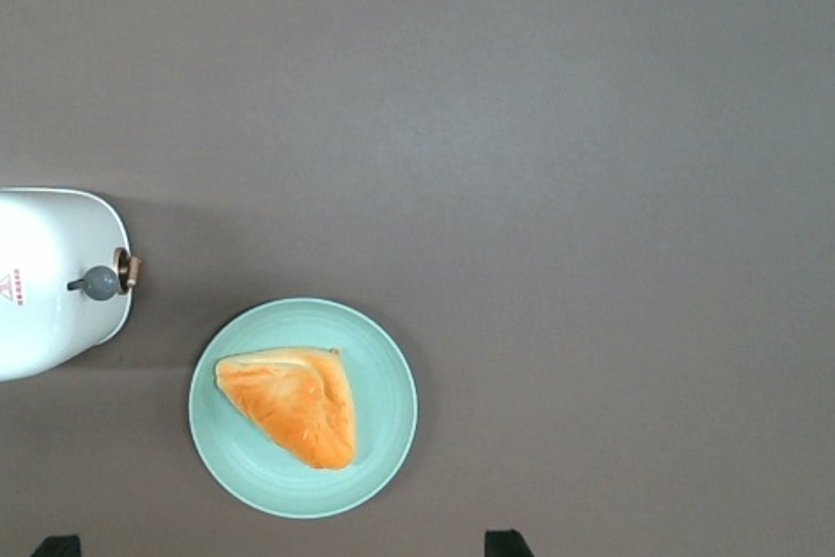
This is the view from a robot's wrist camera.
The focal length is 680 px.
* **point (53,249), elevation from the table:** 0.15 m.
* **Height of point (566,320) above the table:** 0.00 m.
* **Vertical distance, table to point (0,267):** 0.16 m.
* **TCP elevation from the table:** 0.45 m.
